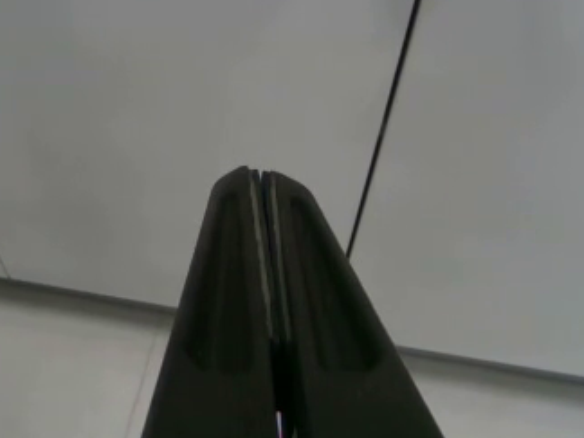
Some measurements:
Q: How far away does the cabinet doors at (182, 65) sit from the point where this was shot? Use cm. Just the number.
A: 43.1
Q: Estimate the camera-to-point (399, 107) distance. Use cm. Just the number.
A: 45.2
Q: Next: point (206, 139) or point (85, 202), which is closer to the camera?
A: point (206, 139)
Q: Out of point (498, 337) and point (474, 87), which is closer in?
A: point (474, 87)
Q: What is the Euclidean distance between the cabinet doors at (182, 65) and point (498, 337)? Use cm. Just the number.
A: 47.3
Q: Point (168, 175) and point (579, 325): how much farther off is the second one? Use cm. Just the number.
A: 13.3
